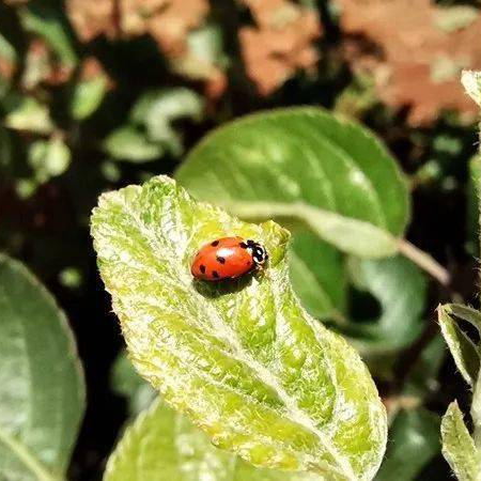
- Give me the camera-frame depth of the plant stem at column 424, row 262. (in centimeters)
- about 13 centimeters
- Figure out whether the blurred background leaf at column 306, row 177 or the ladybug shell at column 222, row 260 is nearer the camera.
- the ladybug shell
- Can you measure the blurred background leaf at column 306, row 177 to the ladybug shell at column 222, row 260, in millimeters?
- about 43 millimeters
